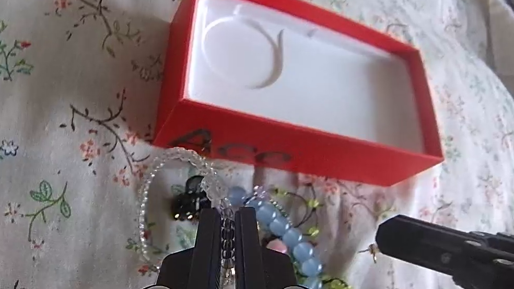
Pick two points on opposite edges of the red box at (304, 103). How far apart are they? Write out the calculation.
Real size ≈ 10.7 cm
Opposite edges: (293, 170), (320, 8)
Apparent size = sqrt((320 - 293)^2 + (170 - 8)^2) = 164 px
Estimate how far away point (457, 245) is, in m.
0.141
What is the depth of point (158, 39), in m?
0.247
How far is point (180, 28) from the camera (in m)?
0.211
